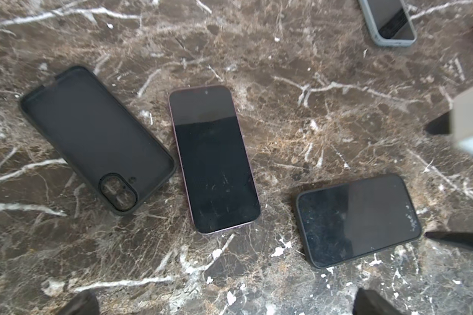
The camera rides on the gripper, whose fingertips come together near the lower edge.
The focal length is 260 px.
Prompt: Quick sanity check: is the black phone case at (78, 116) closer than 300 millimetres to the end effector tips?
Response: Yes

